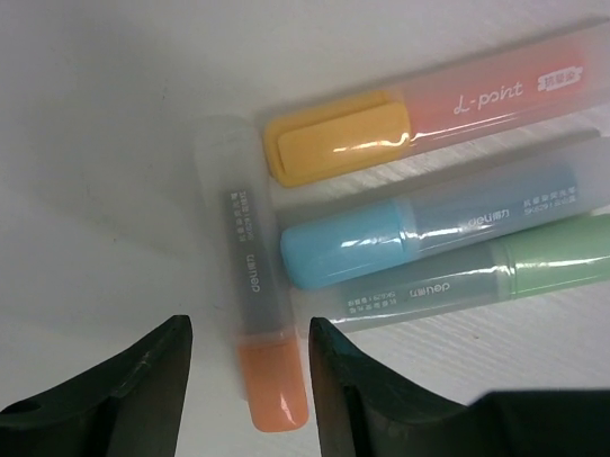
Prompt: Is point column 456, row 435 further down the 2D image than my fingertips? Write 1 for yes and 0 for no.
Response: 1

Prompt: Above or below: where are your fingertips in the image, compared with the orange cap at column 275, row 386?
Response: Above

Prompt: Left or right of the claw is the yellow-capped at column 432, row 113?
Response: Right

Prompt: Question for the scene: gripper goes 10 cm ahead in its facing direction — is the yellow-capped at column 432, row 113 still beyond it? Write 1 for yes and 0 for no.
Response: 0

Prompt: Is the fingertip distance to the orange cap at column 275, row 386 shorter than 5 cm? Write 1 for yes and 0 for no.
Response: 1

